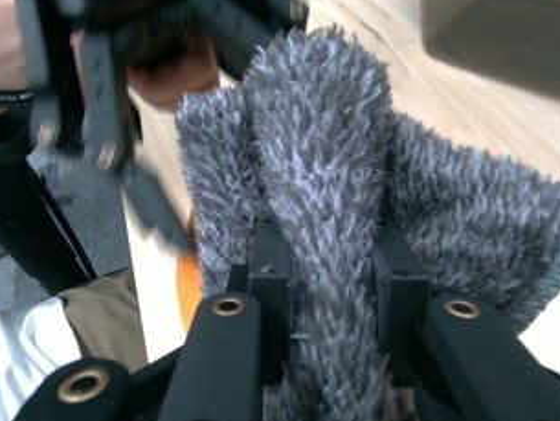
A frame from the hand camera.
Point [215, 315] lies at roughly 0.07 meters from the camera.
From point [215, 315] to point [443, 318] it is 0.04 meters.
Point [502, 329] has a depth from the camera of 0.06 meters.
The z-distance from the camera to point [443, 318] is 0.07 meters.
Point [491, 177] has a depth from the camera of 0.08 meters.
